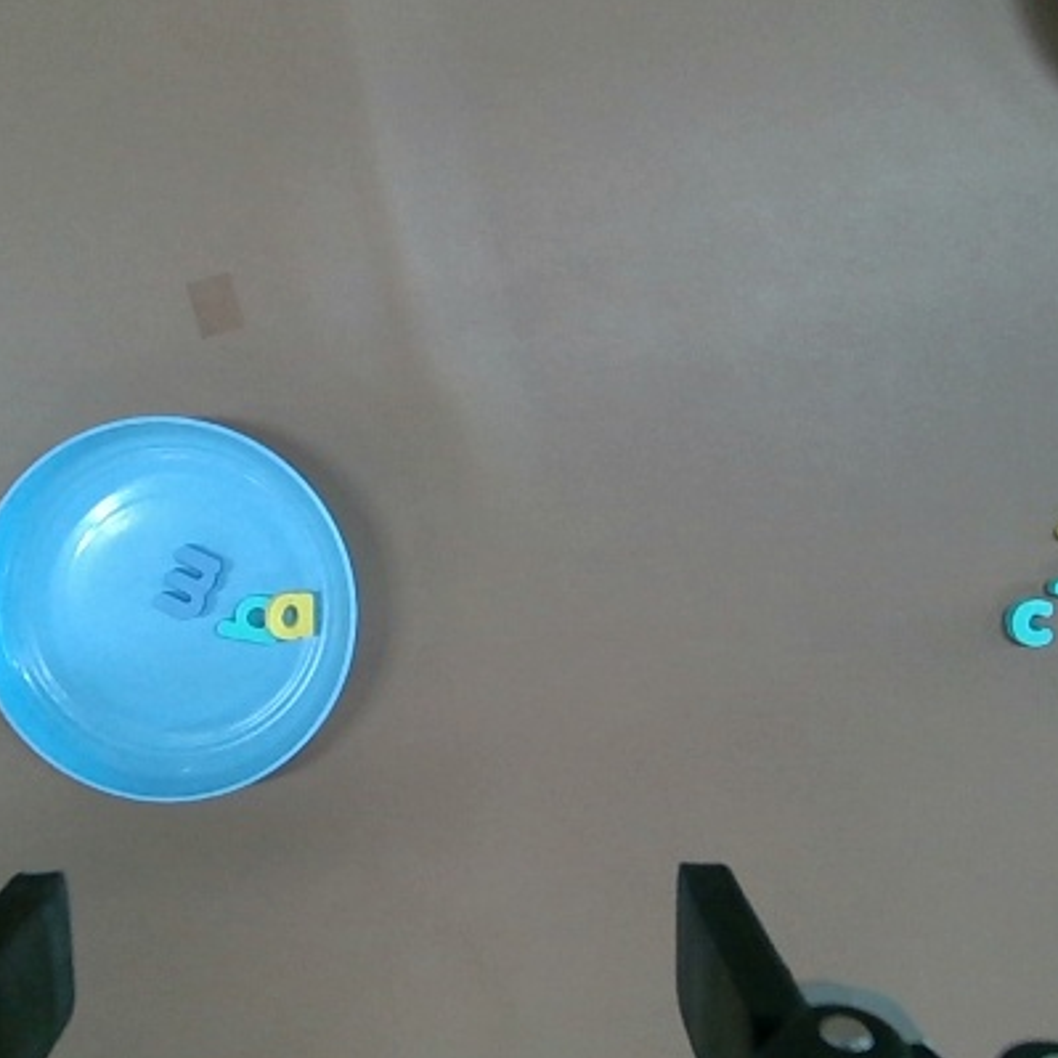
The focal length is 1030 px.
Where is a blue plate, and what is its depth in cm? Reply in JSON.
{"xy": [160, 592], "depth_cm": 53.9}
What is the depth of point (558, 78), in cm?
52.6
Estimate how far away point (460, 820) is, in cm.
55.2
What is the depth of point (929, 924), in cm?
55.4
